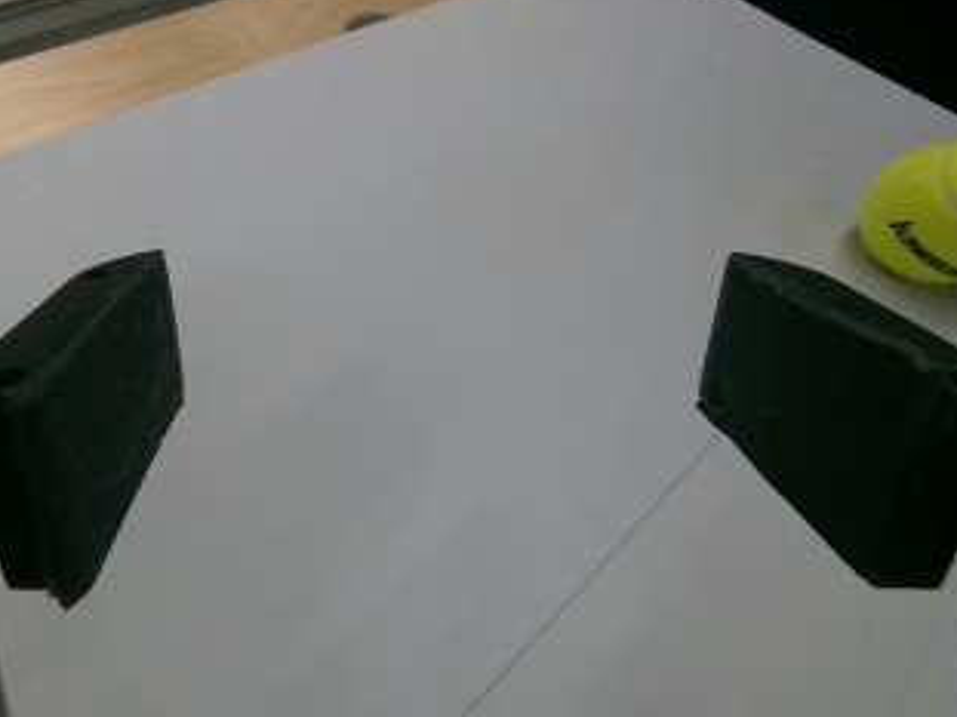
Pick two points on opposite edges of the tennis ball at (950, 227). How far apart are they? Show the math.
Real size: about 6.3 cm
Endpoints: (950, 143), (950, 281)
Size in the image = 281 - 143 = 138 px
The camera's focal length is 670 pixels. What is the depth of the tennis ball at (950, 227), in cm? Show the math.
Depth = focal length * real size / size in the image = 670 * 6.3 / 138 = 30.6 cm
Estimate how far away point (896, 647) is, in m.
0.22
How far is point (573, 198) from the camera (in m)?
0.34
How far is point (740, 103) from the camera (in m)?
0.42
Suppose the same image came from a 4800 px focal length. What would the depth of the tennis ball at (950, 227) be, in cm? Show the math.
Depth = focal length * real size / size in the image = 4800 * 6.3 / 138 = 219.1 cm
